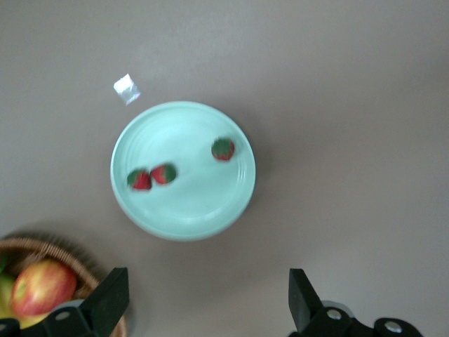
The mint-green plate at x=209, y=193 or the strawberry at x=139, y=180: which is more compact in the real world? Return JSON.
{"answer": "strawberry"}
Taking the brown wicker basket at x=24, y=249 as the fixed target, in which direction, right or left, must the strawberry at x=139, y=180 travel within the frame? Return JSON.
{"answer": "left"}
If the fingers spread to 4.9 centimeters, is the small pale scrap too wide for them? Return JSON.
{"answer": false}
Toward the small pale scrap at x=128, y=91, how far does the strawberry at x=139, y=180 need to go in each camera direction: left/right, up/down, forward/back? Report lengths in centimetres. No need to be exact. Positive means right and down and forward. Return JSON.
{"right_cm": -1, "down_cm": -12, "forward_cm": -1}
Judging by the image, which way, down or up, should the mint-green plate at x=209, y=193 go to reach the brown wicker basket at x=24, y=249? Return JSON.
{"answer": "down"}
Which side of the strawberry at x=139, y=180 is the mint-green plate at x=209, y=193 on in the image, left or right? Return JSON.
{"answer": "right"}
